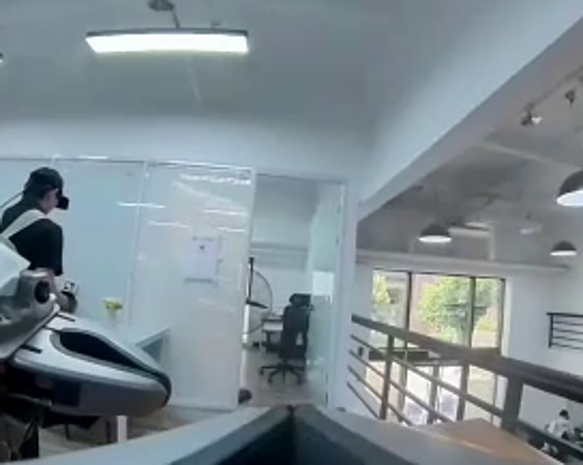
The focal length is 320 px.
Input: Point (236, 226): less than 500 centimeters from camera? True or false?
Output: true
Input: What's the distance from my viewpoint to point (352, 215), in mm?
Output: Depth: 3098 millimeters.
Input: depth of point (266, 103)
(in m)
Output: 3.238 meters or so.
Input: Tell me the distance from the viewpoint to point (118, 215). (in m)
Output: It's about 2.965 meters away.
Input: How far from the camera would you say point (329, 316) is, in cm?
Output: Roughly 305.5 centimeters from the viewpoint.
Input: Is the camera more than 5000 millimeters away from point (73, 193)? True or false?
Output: false
